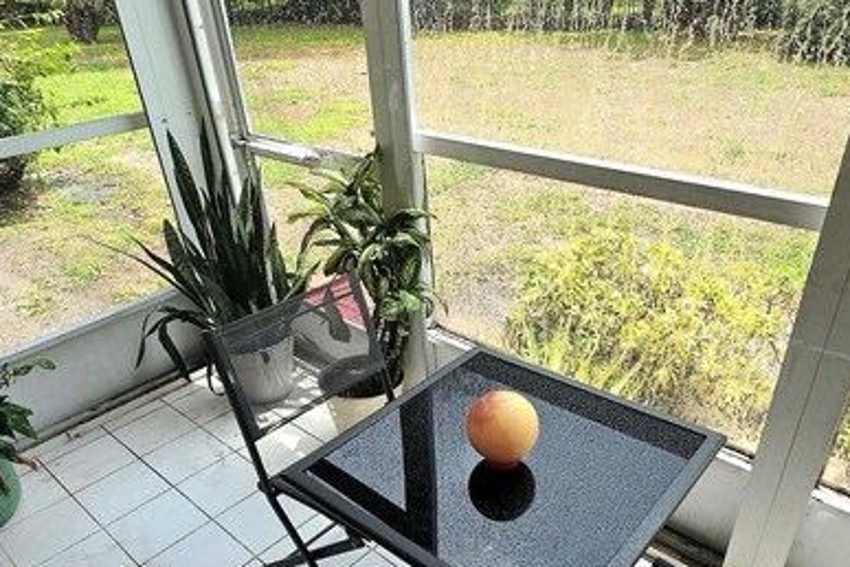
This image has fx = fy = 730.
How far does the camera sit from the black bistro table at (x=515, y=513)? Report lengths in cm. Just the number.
114
